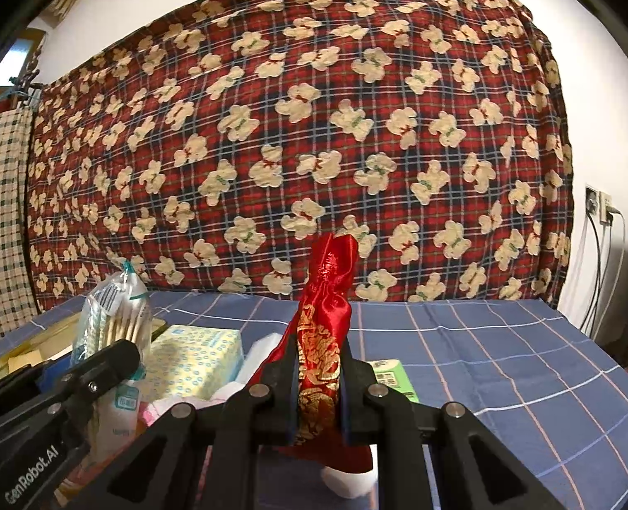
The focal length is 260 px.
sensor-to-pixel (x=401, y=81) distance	36.8 cm
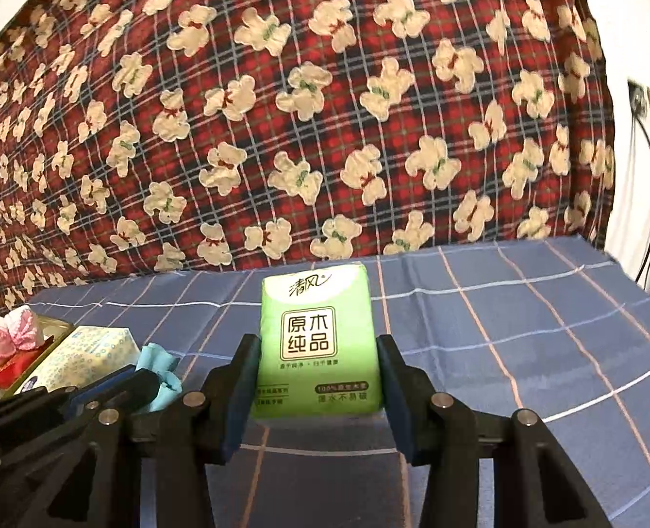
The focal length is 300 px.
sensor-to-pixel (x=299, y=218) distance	40.9 cm
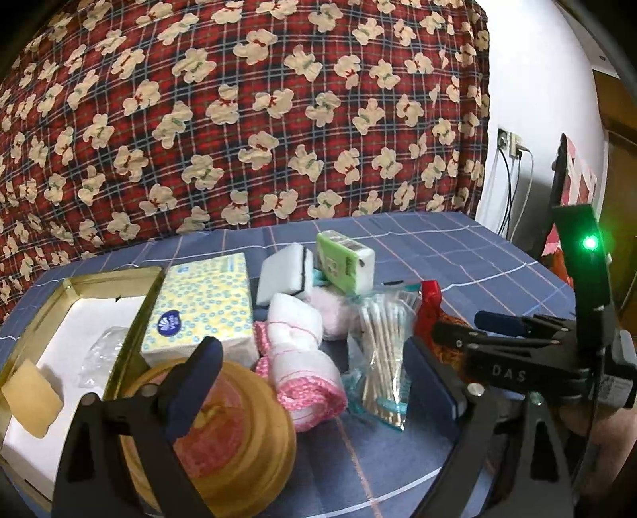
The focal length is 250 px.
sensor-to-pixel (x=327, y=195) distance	49.7 cm
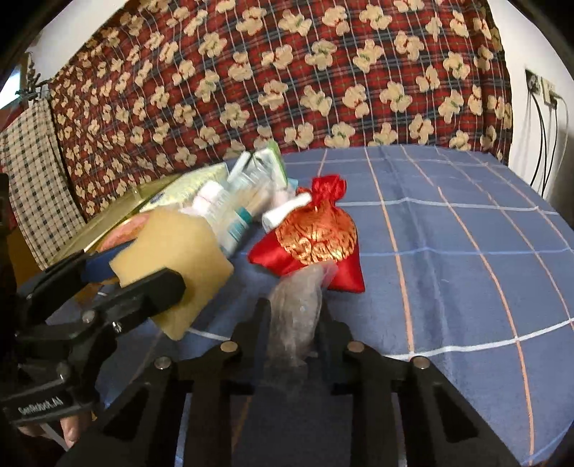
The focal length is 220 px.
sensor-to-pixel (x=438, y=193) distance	23.9 cm
